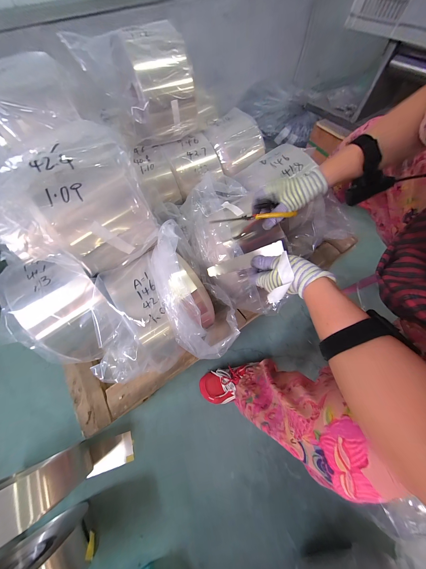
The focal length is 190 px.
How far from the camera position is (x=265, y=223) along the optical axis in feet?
1.21

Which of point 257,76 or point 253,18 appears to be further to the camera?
point 257,76

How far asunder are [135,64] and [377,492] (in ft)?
2.94

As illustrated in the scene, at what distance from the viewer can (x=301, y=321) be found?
72.4 centimetres

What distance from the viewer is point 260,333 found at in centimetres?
72.1

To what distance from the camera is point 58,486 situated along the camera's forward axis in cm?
40.5

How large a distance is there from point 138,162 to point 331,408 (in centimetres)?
72.8

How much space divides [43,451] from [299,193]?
3.172ft

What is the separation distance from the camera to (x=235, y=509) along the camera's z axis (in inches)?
19.22

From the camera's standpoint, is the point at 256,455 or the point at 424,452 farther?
the point at 256,455

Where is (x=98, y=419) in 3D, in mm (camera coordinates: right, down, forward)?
(-262, 308, 430)

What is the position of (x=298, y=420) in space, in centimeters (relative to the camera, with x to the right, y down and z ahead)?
(11.2, 17.7, 24.5)

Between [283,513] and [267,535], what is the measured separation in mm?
67

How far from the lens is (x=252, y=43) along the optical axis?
106.1 cm

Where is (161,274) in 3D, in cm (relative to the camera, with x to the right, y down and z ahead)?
(-9.3, -1.8, 34.2)

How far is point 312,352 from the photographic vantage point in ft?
2.22

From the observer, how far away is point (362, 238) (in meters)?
0.70

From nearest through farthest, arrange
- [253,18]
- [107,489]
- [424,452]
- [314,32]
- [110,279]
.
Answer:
[424,452], [110,279], [107,489], [253,18], [314,32]

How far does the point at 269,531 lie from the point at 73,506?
51.0 centimetres

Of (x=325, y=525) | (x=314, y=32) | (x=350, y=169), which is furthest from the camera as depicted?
(x=314, y=32)

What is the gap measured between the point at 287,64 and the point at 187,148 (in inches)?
48.71

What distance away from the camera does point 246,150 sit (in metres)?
0.64

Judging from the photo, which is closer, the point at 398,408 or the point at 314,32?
the point at 398,408
